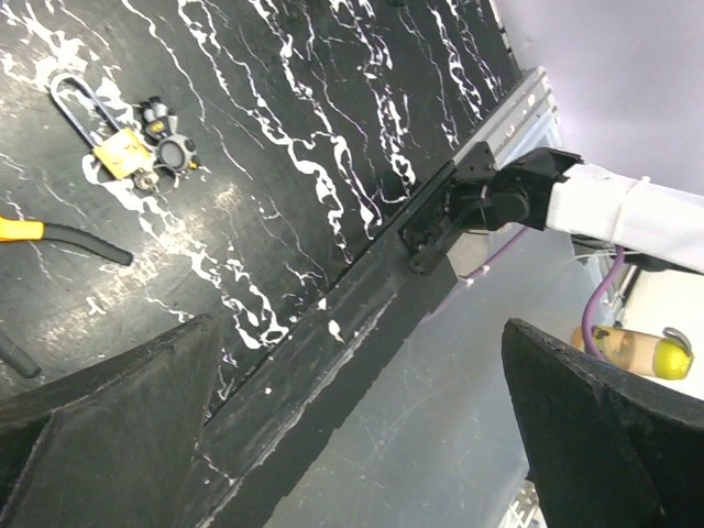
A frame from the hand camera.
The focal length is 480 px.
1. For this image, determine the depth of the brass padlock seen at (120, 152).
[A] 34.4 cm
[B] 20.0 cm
[A]
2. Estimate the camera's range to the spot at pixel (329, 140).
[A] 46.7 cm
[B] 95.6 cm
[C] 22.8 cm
[A]
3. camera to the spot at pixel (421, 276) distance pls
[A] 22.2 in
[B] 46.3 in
[A]
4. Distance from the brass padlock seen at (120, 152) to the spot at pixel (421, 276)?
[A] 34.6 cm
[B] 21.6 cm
[A]
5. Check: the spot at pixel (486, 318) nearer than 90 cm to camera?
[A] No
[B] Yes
[B]
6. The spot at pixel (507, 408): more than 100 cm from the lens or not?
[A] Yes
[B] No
[B]
